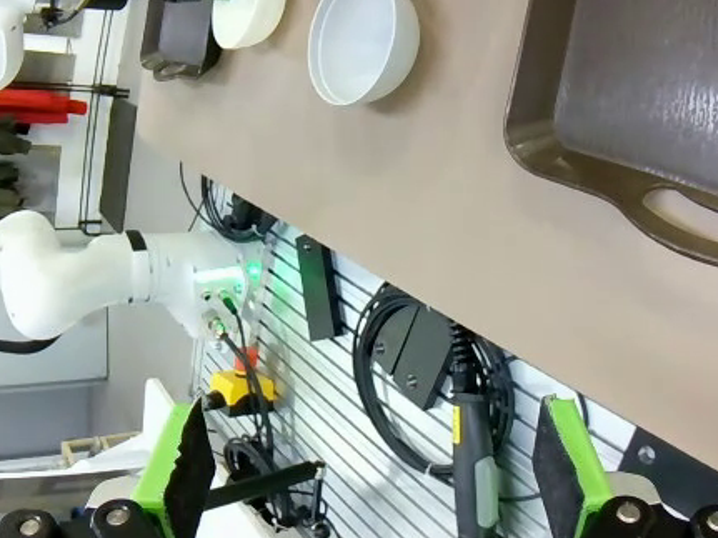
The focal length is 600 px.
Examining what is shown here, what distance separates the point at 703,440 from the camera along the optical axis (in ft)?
0.975

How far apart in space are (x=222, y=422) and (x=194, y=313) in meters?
0.207

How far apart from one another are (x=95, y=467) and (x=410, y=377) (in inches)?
22.35

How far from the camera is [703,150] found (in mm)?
289

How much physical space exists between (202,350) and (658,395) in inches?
37.66

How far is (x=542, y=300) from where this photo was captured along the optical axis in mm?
386

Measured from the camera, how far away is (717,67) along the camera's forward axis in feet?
0.906

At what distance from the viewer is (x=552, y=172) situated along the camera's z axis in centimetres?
35.0

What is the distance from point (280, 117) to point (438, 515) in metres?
0.489

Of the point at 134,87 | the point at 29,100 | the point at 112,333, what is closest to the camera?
the point at 29,100

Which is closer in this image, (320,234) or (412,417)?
(320,234)

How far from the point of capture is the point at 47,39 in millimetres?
3200

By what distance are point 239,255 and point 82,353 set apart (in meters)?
3.950

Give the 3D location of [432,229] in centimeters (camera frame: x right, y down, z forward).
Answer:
(5.7, -3.1, 46.2)

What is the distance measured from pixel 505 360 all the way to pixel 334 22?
363 mm

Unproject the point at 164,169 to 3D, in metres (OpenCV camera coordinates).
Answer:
(-1.100, -0.559, 3.252)

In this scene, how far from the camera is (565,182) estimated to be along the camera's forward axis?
13.40 inches

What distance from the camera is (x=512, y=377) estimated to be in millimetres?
586

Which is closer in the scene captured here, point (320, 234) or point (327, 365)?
point (320, 234)

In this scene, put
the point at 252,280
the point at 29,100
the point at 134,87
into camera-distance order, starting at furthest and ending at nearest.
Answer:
the point at 134,87, the point at 29,100, the point at 252,280

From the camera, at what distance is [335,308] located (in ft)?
2.634

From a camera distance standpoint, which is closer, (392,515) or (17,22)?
(17,22)

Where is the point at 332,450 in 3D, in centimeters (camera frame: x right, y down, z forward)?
(-3.8, 25.8, 83.0)
